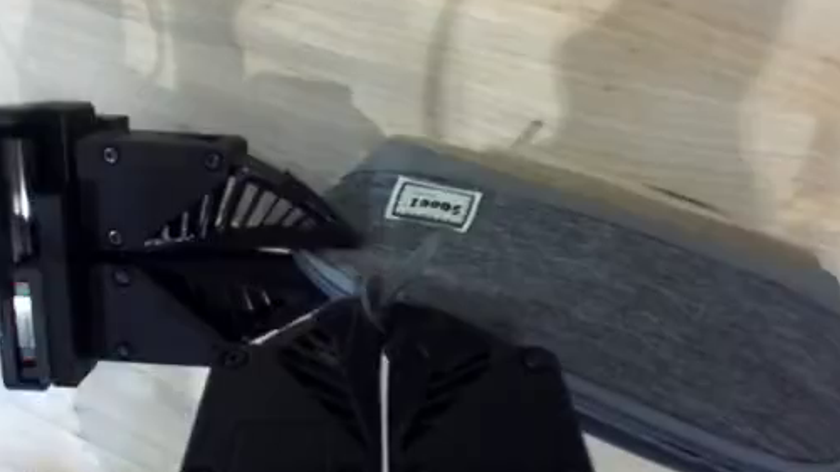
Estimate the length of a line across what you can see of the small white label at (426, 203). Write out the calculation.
True size ≈ 3.6 cm
Edge pixels: (390, 196), (474, 213)
Apparent size = √((474 − 390)² + (213 − 196)²) = 86 px
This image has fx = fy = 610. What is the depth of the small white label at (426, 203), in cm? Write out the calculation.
Distance from the camera = focal length × true size / apparent size = 610 × 3.6 / 86 = 25.5 cm
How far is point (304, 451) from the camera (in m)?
0.118
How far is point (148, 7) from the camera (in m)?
0.315
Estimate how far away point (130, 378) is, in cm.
42.8
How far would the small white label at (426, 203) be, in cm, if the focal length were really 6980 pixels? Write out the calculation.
Distance from the camera = focal length × true size / apparent size = 6980 × 3.6 / 86 = 292.2 cm
